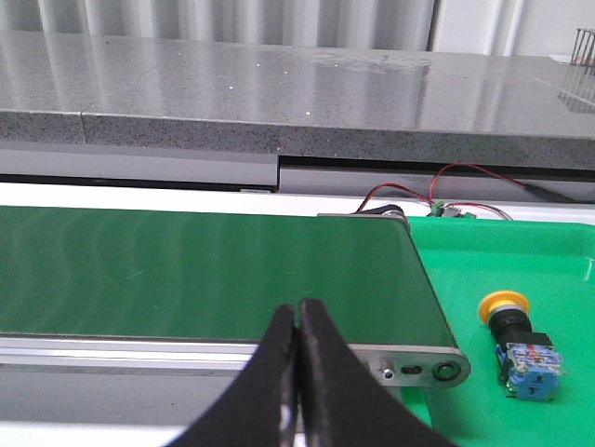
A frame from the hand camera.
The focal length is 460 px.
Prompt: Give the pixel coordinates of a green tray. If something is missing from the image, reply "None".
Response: (548, 280)

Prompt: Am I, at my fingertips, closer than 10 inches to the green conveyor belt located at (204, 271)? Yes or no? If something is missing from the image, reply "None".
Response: yes

